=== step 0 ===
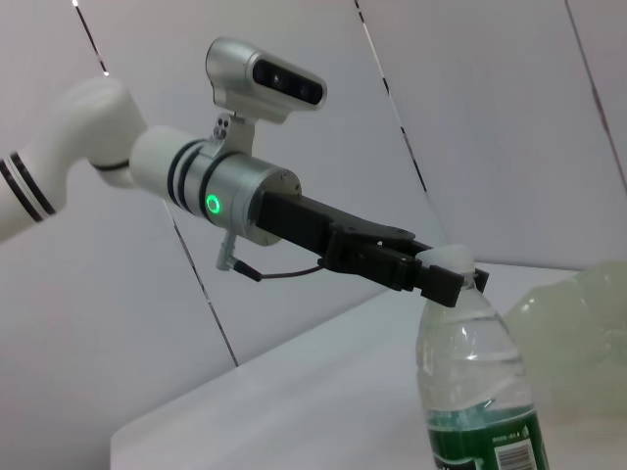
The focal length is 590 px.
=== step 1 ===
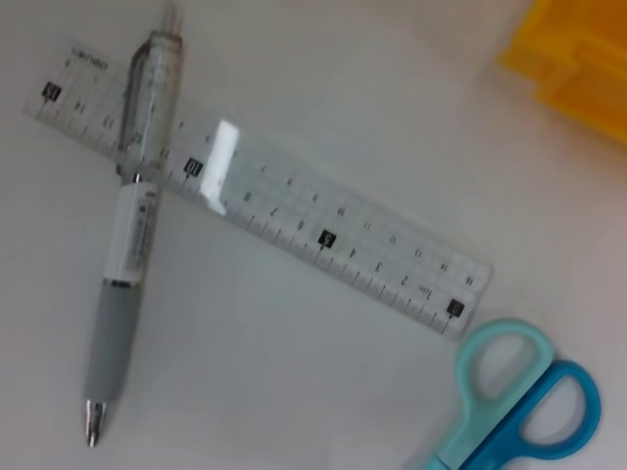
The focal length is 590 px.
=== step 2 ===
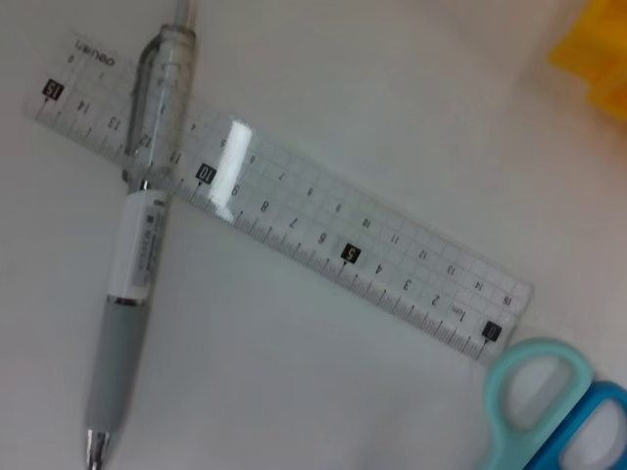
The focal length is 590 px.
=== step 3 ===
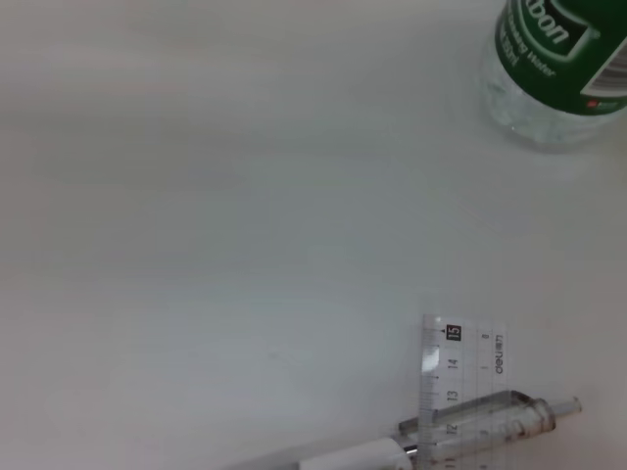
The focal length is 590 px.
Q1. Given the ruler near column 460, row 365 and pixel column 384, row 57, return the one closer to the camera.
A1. The ruler near column 460, row 365

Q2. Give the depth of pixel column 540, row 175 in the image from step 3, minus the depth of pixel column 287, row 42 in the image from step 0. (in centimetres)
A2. -68.8 cm

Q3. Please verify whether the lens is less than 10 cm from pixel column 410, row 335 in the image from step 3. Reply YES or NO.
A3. NO

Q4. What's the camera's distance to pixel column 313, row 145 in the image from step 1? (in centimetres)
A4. 20.4 cm

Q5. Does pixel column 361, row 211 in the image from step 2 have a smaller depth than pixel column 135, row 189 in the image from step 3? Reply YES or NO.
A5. YES

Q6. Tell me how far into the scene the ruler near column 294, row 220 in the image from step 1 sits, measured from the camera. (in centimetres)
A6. 20.3 cm

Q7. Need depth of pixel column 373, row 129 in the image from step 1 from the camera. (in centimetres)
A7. 20.4 cm

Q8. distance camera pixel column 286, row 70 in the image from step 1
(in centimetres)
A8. 20.4 cm

